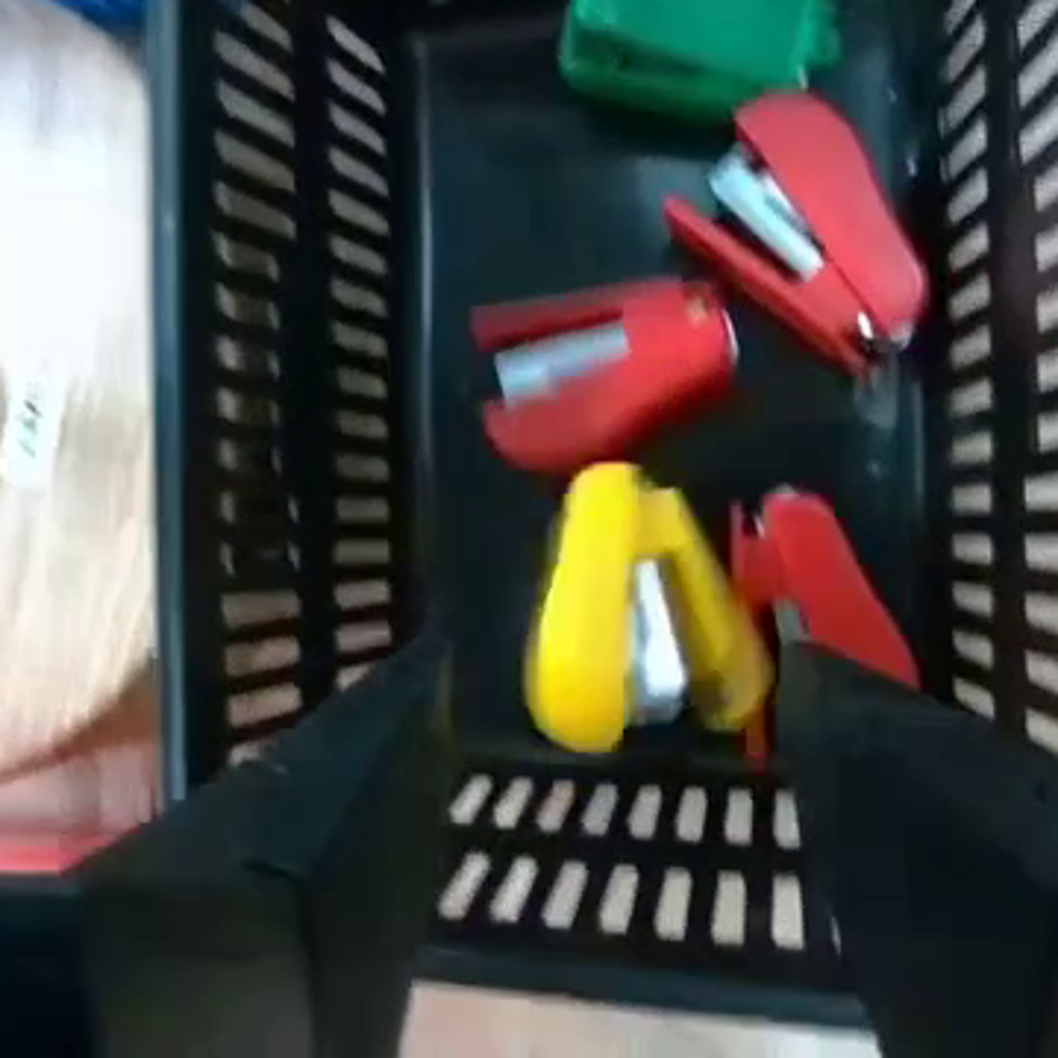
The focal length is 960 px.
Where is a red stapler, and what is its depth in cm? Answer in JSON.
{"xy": [839, 283], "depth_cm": 13.3}
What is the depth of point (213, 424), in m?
0.12
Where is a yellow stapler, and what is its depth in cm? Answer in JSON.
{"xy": [642, 642], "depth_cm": 13.0}
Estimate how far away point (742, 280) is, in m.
0.14
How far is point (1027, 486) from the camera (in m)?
0.11
